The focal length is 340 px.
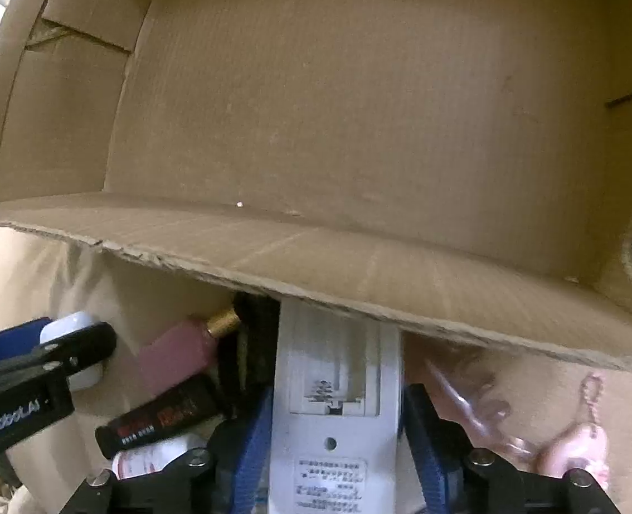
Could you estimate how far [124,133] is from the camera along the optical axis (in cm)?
17.4

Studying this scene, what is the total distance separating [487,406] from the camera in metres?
0.124

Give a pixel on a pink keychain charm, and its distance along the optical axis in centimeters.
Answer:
(574, 441), 10.6 centimeters

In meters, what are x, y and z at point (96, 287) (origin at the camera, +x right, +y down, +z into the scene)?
(-0.126, 0.013, 0.168)

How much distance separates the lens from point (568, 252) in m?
0.125

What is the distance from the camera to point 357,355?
0.107m

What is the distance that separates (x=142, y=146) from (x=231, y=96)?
60 mm

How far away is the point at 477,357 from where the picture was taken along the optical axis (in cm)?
12.9

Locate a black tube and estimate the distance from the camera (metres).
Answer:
(159, 415), 0.133 metres

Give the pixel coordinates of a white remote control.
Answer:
(333, 444)

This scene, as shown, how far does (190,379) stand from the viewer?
0.455ft

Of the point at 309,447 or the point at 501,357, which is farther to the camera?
the point at 501,357

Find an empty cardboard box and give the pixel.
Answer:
(399, 266)

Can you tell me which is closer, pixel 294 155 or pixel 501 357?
pixel 501 357

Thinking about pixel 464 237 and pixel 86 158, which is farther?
pixel 86 158

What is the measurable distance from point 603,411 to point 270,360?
16.3 centimetres

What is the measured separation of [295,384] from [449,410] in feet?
0.229

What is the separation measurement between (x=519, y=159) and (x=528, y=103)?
1.14 inches

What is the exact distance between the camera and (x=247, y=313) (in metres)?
0.143

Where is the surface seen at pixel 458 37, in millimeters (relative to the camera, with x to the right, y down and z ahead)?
(62, -105, 127)

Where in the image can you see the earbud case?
(70, 329)

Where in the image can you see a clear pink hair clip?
(466,405)

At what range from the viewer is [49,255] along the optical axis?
0.182m
